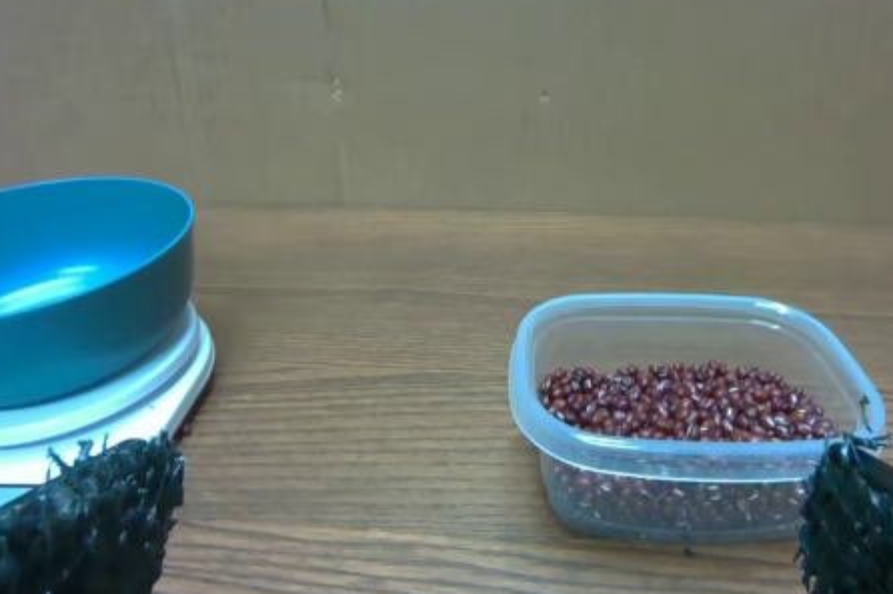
Query: To back the gripper away from the blue bowl seen at (x=31, y=281) along the image's horizontal axis, should it move left or right?
Result: right
Query: If the gripper moves 10 centimetres straight forward, do its fingertips undershoot the position level with the blue bowl seen at (x=31, y=281)?
Result: yes
